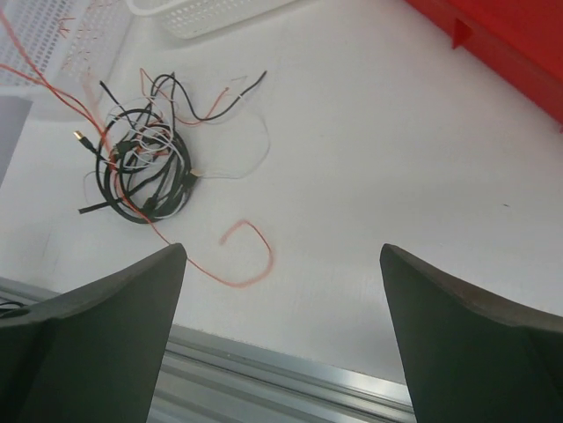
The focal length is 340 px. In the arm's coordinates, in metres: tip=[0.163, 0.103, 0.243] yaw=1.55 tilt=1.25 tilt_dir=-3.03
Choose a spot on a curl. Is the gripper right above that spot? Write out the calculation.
Curl: at (270, 256)
Going straight down, the gripper lands at: (369, 301)
Error right in the image ≈ -0.111 m
Error up in the image ≈ 0.057 m
Image right, in the arm's axes = (cos(yaw), sin(yaw)) = (cos(1.55), sin(1.55)) = (0.021, 1.000)
Image up, in the arm's axes = (-sin(yaw), cos(yaw)) = (-1.000, 0.021)
Move = error right · image right + error up · image up = -0.111 · (0.021, 1.000) + 0.057 · (-1.000, 0.021) = (-0.059, -0.110) m
Goal = tip + move = (0.163, 0.103) + (-0.059, -0.110) = (0.104, -0.007) m
Distance to move = √((-0.059)² + (-0.110)²) = 0.125 m
Lined up (within 0.02 m)? 0.125 ≥ 0.02, so no
